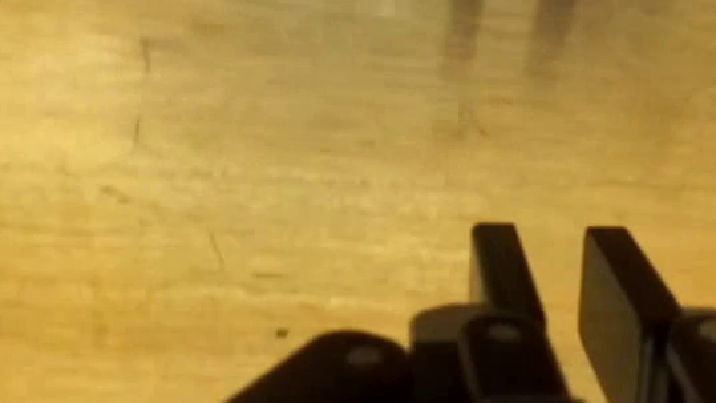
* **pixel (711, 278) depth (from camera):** 28.6cm
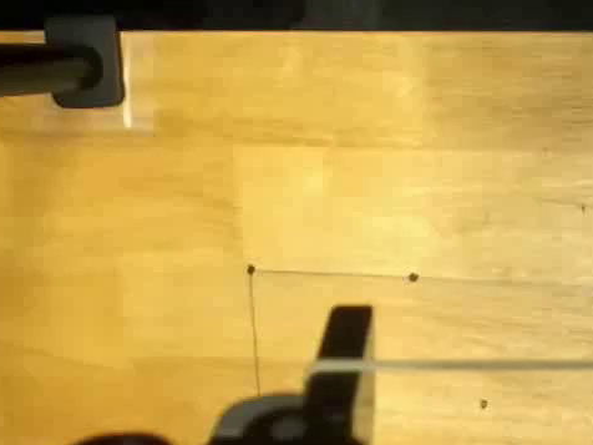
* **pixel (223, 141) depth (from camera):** 56.5cm
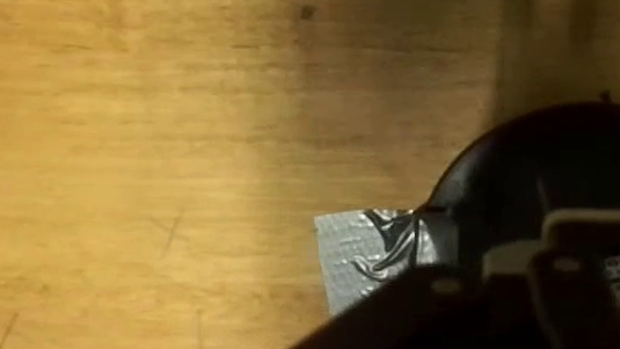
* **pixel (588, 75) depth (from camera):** 24.6cm
